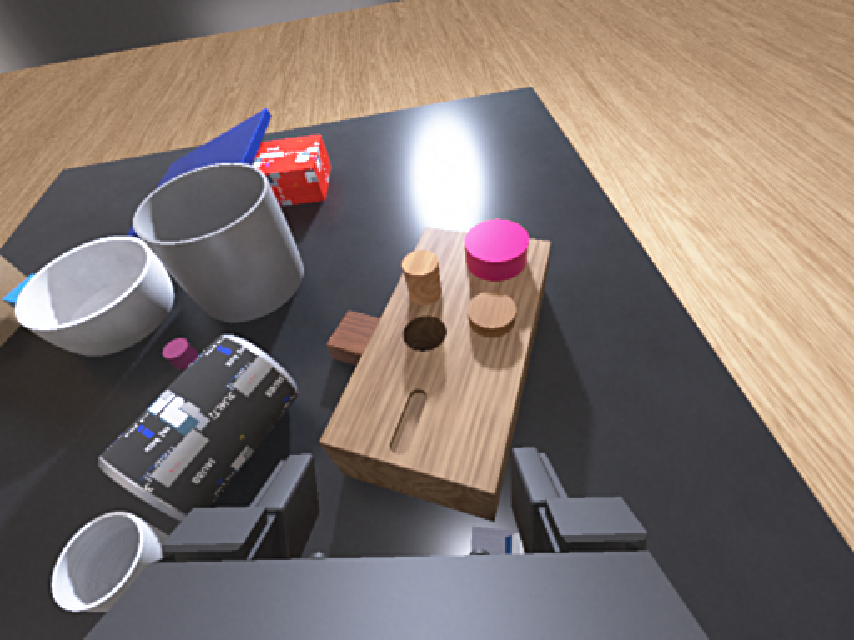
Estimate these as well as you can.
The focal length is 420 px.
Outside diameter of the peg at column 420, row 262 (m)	0.026 m
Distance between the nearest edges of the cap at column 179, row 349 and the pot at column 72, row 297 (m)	0.044 m
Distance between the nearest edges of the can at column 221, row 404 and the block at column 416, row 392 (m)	0.050 m
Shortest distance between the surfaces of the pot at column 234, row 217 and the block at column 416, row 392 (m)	0.126 m
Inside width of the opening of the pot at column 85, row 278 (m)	0.114 m
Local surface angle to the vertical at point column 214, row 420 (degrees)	47°
